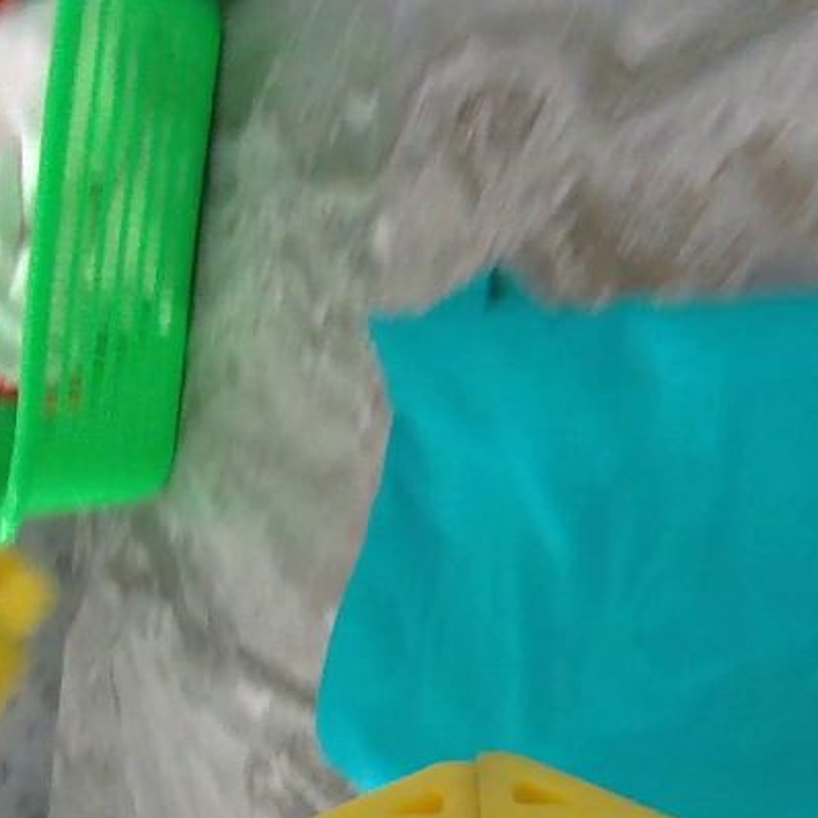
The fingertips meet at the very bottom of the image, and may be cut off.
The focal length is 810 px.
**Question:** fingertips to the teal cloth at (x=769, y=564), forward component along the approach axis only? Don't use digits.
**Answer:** Ten centimetres

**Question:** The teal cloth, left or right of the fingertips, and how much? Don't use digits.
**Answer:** Right seven centimetres

